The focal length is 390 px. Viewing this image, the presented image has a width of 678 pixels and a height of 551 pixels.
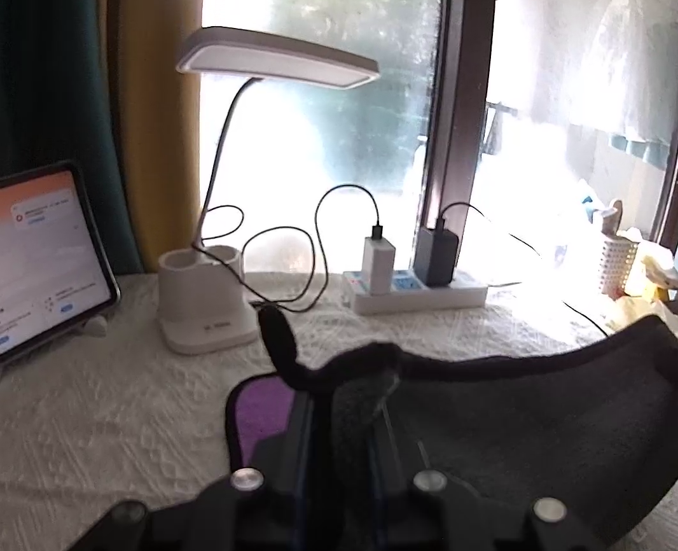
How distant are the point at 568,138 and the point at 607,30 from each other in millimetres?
299

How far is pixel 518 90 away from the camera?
0.597m

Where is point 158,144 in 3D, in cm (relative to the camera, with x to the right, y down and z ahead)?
(-20.0, -15.1, 38.9)

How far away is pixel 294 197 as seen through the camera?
0.622m

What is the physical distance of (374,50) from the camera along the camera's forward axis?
546 mm

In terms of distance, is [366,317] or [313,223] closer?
[366,317]

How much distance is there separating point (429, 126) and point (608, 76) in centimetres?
47.8

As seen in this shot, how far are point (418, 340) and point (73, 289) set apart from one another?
0.377 metres

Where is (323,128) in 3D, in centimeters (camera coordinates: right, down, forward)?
(-2.4, -23.2, 58.6)

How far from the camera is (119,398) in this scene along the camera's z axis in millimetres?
277

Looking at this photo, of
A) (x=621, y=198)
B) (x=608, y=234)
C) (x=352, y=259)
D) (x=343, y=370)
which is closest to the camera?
(x=343, y=370)

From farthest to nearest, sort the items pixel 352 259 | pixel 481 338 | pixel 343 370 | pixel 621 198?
pixel 621 198
pixel 352 259
pixel 481 338
pixel 343 370

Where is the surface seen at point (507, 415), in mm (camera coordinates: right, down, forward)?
(75, 61, 154)

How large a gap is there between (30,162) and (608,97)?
3.426 ft

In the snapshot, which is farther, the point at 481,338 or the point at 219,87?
the point at 219,87

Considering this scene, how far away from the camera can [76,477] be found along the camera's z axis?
0.648 feet

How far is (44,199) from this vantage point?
323 mm

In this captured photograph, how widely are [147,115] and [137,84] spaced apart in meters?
0.039

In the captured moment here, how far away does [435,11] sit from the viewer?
1.748 feet

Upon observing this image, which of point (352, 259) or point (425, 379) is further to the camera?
point (352, 259)

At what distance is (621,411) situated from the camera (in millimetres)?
157

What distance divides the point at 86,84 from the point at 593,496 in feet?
1.702

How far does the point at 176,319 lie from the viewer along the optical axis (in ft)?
1.232
